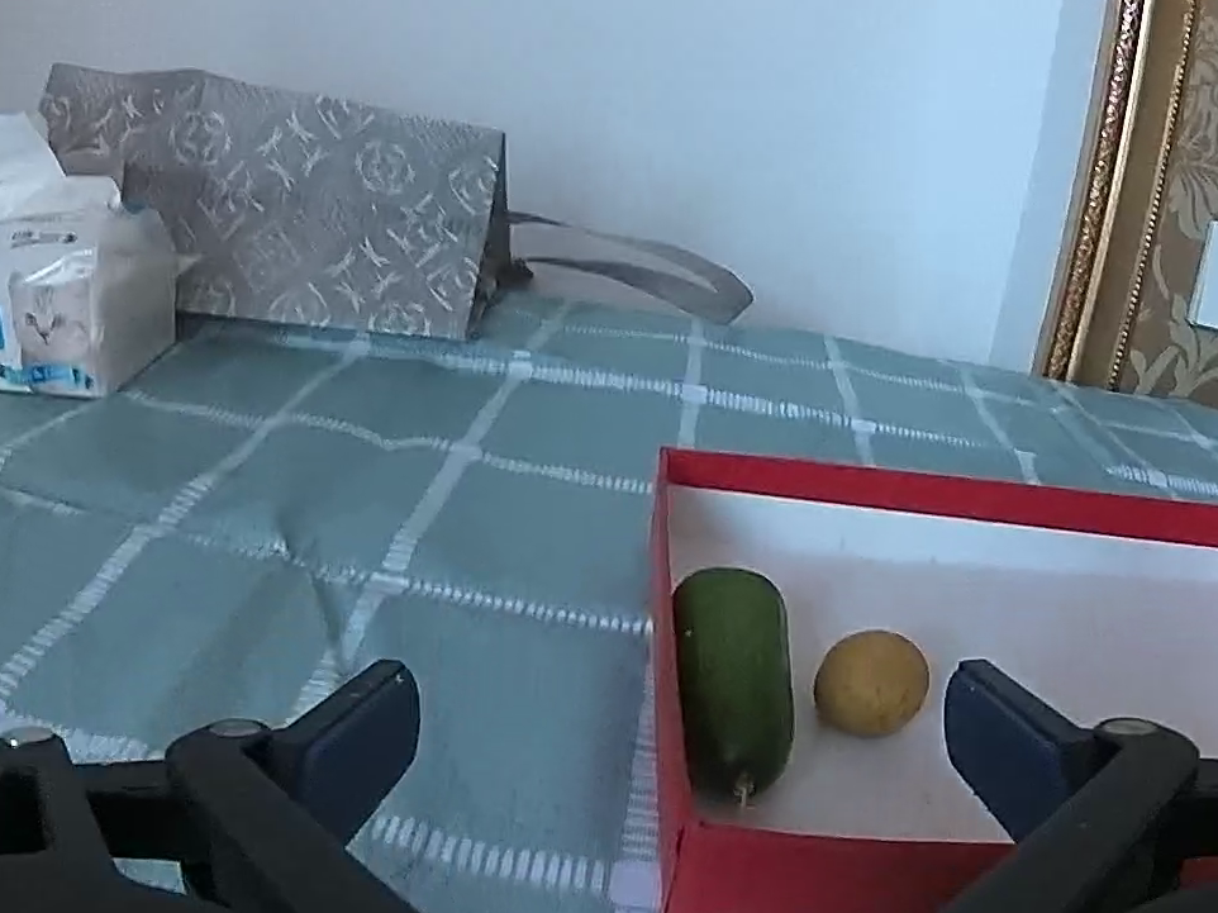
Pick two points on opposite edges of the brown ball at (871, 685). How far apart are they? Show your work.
Physical size ≈ 3.1 cm
Opposite edges: (871, 629), (871, 738)
Size in the image = 738 - 629 = 109 px
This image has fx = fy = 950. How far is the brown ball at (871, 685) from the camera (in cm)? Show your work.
Distance = focal length · physical size / size in the image = 950 · 3.1 / 109 = 27.0 cm
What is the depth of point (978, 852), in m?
0.177
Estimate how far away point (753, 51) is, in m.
0.742
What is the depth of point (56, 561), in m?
0.262
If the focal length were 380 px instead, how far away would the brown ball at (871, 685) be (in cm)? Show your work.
Distance = focal length · physical size / size in the image = 380 · 3.1 / 109 = 10.8 cm
